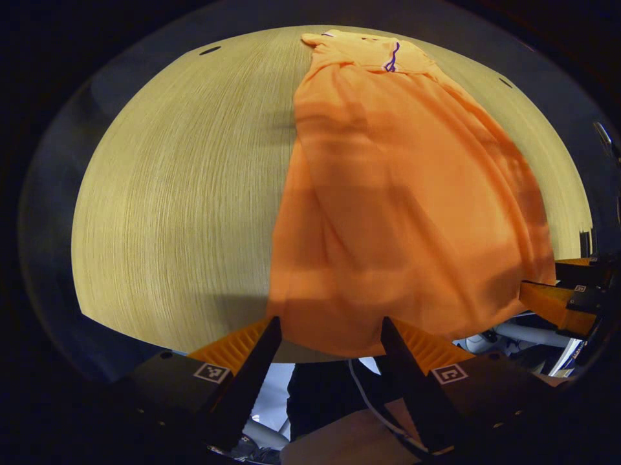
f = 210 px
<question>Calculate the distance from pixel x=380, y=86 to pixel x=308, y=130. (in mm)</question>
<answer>roughly 124mm</answer>
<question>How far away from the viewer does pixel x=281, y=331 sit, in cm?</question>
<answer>roughly 14.1cm</answer>
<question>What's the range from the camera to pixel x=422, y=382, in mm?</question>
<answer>roughly 58mm</answer>
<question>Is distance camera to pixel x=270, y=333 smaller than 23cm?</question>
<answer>yep</answer>
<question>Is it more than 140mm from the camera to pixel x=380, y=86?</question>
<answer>yep</answer>
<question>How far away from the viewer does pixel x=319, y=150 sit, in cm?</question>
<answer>roughly 16.5cm</answer>
